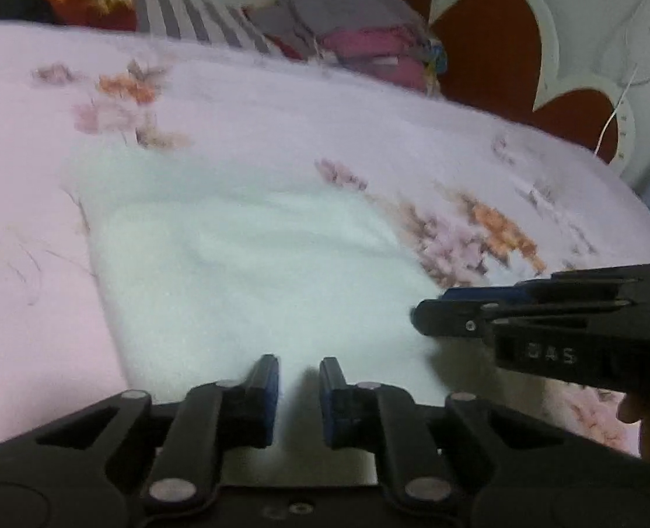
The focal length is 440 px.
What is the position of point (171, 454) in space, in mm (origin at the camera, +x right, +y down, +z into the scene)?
(-28, 36, 72)

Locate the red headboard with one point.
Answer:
[505,42]

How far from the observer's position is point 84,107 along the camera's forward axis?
266 mm

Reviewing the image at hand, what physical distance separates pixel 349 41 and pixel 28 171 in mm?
1305

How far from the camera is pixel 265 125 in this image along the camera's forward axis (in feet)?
1.15

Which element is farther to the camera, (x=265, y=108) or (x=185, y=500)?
(x=265, y=108)

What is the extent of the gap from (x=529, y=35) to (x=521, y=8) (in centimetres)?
11.7

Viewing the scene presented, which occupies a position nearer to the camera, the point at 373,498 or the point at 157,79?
the point at 373,498

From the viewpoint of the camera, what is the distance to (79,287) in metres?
0.18

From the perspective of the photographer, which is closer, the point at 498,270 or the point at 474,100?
the point at 498,270

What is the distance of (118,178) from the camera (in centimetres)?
23.2

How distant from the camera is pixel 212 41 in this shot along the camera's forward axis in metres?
1.19

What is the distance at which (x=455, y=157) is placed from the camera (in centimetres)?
49.7

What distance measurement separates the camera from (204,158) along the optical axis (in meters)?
0.28

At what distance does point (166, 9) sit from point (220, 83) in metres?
1.25

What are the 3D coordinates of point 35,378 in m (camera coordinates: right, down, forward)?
(-0.113, 0.045, 0.140)

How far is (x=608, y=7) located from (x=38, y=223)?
63.01 inches

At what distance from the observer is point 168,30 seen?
1141 millimetres
